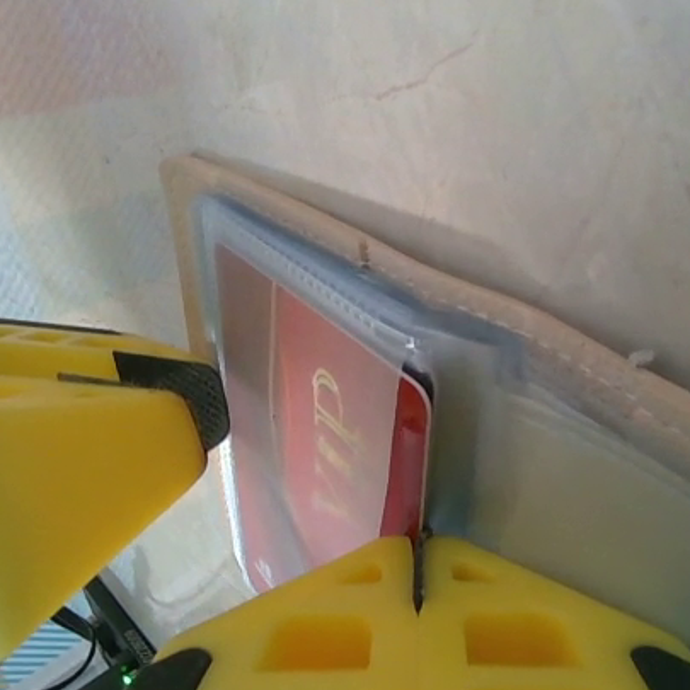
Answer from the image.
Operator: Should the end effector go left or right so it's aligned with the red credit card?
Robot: Left.
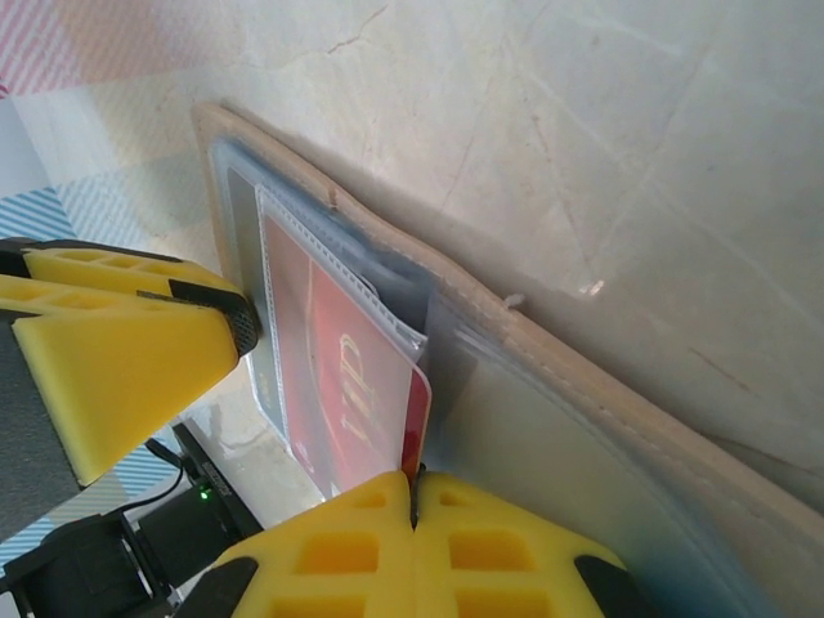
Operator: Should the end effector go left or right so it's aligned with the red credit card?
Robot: Left.
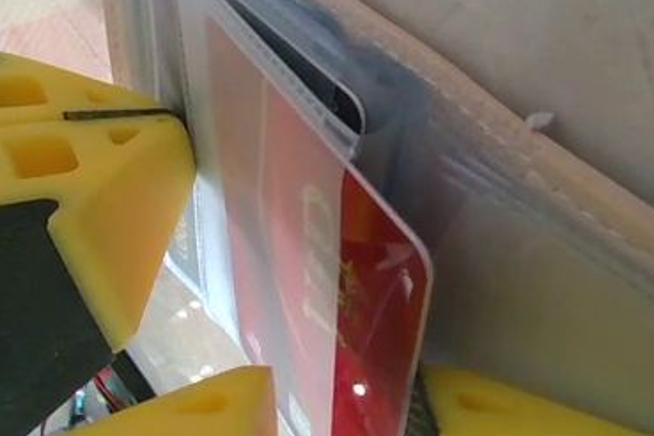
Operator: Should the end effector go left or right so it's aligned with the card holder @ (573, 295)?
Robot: Right.
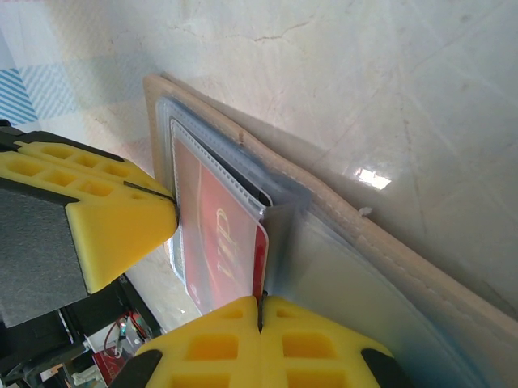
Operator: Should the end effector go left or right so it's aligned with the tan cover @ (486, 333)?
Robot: Right.
